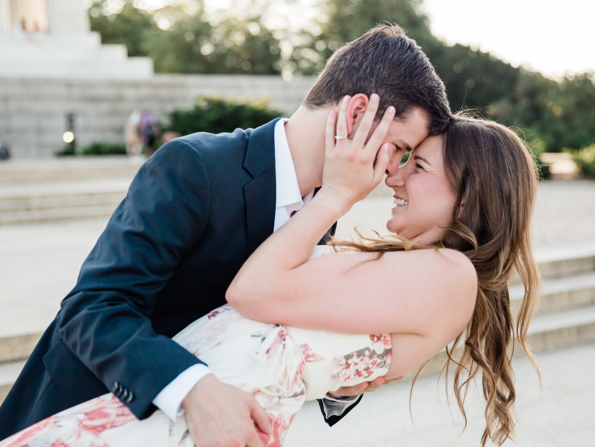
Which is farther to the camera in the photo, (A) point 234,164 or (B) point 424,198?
(B) point 424,198

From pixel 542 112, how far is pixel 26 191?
1233 inches

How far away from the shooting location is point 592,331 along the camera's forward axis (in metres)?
6.15

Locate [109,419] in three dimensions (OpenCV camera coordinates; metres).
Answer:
(-0.51, 0.53, 1.77)

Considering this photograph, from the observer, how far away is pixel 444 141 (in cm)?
242

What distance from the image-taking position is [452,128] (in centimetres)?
241

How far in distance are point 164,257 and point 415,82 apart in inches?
41.5

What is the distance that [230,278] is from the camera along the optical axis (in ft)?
7.17

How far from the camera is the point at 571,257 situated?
7083mm

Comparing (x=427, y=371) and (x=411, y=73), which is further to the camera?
(x=427, y=371)

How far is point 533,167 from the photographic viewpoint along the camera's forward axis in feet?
7.98

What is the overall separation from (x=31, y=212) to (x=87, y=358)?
10468mm

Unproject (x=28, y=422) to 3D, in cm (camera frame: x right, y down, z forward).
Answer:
(-87, 64, 213)

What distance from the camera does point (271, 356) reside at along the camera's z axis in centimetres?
187

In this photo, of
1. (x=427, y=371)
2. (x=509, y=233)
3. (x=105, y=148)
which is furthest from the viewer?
(x=105, y=148)

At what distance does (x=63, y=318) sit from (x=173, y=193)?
18.7 inches

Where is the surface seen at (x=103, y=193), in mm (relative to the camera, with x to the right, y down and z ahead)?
(-3687, -571, 12411)

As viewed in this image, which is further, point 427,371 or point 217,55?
point 217,55

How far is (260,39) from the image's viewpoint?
4538 centimetres

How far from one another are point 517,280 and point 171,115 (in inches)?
781

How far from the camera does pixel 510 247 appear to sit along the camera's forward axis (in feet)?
7.70

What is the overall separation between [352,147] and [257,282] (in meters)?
0.53

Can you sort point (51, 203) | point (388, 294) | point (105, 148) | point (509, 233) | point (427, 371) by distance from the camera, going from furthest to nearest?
1. point (105, 148)
2. point (51, 203)
3. point (427, 371)
4. point (509, 233)
5. point (388, 294)
